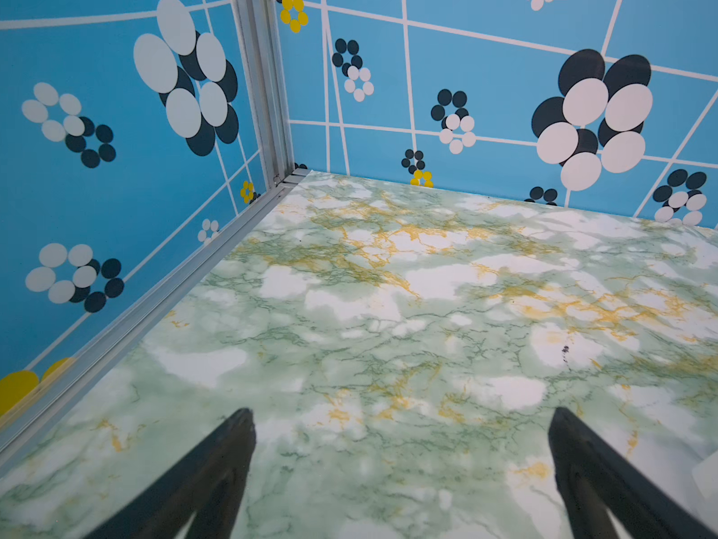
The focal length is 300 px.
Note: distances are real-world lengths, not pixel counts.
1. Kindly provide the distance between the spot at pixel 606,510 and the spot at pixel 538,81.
44.8 cm
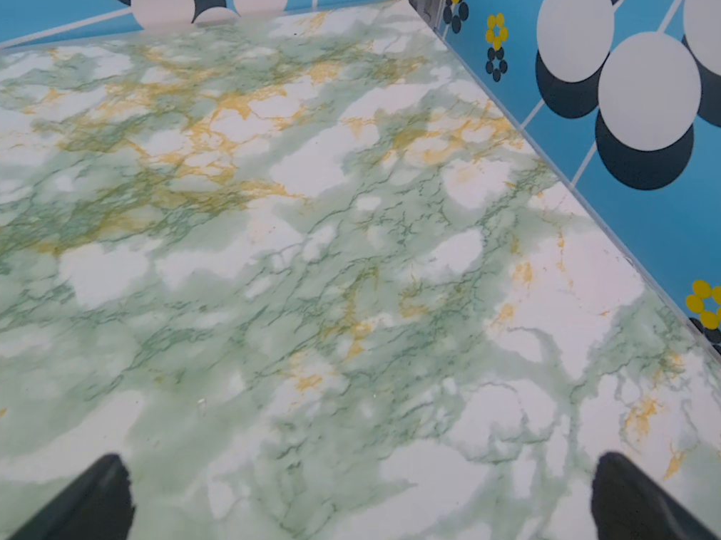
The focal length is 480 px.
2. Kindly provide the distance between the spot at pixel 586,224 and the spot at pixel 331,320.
18.9 cm
